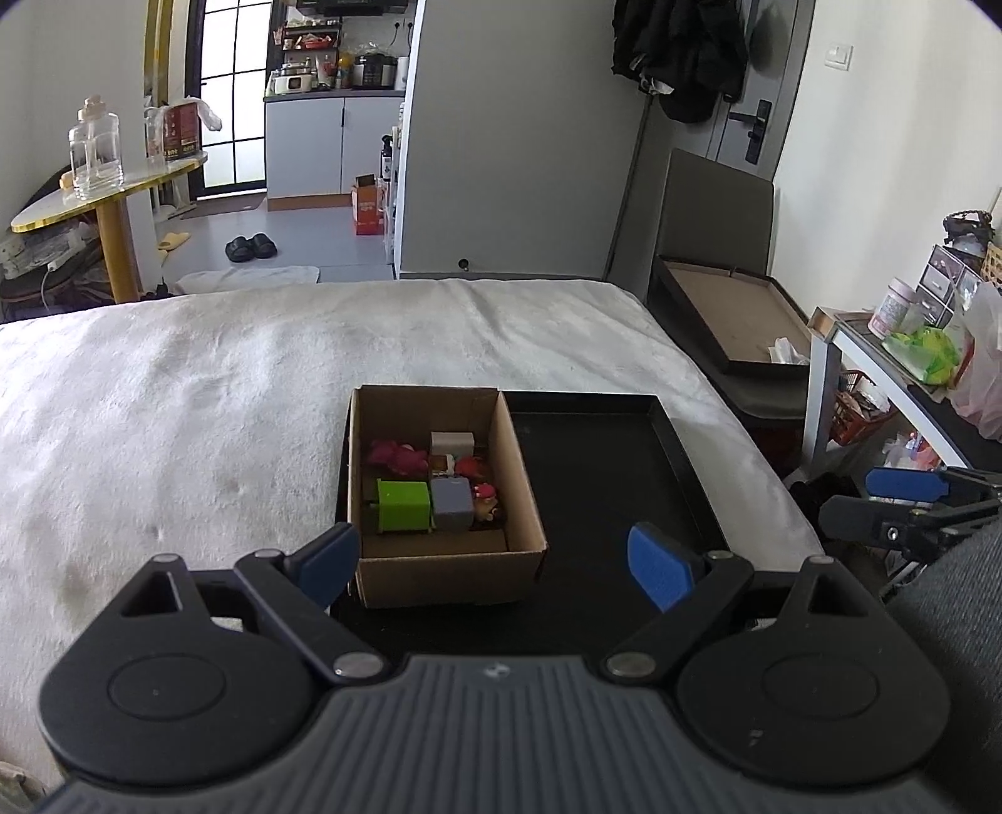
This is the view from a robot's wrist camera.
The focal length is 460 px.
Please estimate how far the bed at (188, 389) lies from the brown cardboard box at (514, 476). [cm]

45.8 centimeters.

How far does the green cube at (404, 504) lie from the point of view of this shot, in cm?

38.4 centimeters.

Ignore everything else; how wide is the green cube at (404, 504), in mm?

45 millimeters.

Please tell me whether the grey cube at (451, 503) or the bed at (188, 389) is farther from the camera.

The bed.

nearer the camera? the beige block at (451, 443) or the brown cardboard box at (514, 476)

The brown cardboard box.

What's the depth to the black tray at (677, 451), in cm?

52.2 centimeters.

